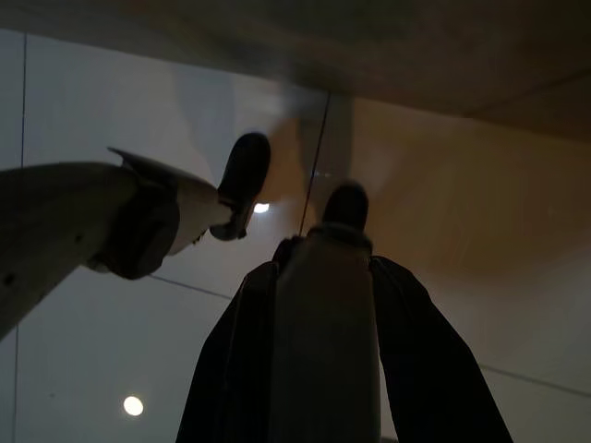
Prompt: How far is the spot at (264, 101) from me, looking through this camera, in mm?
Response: 585 millimeters.

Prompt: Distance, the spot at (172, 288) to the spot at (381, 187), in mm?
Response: 415 millimeters.

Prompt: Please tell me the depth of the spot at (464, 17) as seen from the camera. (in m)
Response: 0.187 meters.

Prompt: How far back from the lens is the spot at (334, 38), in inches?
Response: 10.3 inches.

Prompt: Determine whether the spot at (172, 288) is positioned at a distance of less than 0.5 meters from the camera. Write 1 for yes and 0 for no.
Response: 0

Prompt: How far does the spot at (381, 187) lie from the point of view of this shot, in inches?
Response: 22.7 inches.

